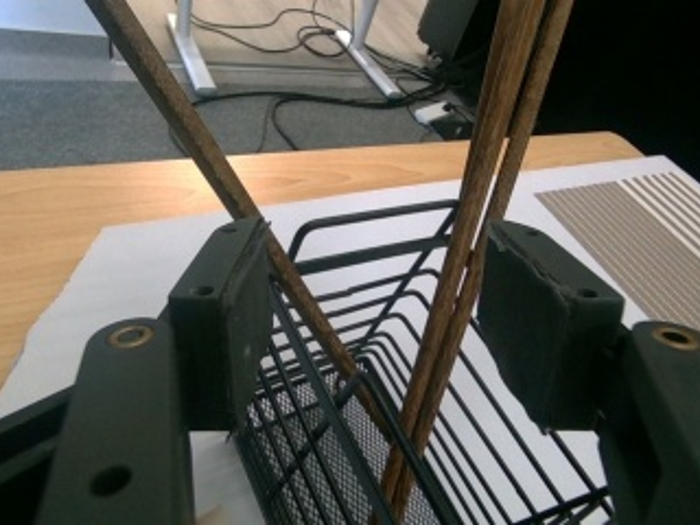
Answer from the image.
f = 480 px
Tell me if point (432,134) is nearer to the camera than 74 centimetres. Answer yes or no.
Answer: no
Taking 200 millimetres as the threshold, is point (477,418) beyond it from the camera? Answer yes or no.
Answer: yes
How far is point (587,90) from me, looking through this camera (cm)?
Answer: about 157.3 centimetres
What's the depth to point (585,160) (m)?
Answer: about 0.603 metres
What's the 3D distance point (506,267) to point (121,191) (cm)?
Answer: about 32.0 centimetres
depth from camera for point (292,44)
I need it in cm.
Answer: about 197.8 centimetres
